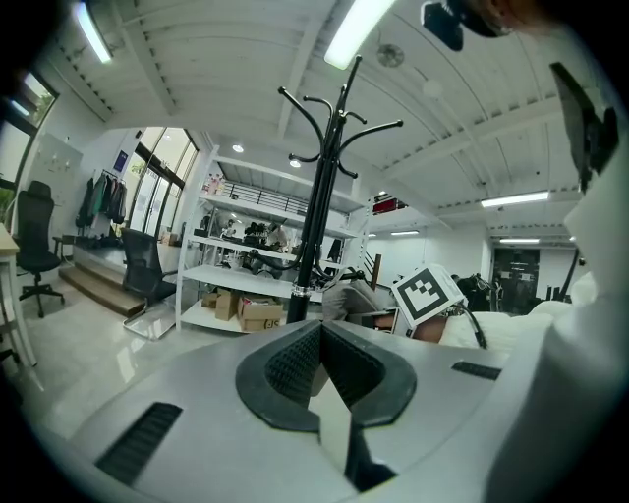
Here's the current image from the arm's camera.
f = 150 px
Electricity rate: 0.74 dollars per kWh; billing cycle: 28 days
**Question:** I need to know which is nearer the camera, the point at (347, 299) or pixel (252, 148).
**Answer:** point at (347, 299)

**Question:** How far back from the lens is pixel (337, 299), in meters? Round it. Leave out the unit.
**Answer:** 0.3

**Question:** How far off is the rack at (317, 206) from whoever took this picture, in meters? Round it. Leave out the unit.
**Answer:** 0.4

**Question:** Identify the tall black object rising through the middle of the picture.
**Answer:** It's a coat stand with curved hooks.

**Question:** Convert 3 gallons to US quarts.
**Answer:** 3 US gallons is 12 US quarts.

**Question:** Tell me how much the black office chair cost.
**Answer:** I can't tell what the chair cost from a photo.

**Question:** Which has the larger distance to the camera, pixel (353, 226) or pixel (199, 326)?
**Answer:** pixel (353, 226)

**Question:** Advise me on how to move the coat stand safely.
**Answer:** Grip its central pole and keep it upright.

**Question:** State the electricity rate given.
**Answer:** 0.74 dollars per kWh

